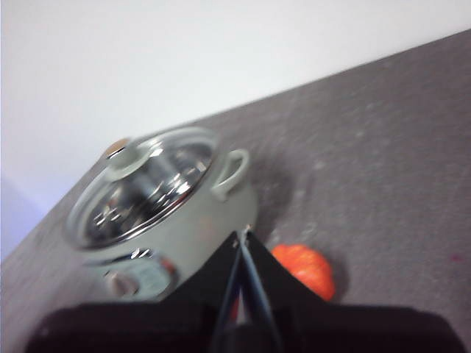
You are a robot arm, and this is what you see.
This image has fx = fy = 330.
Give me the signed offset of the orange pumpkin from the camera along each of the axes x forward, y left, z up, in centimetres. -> (33.0, -6.5, -8.9)
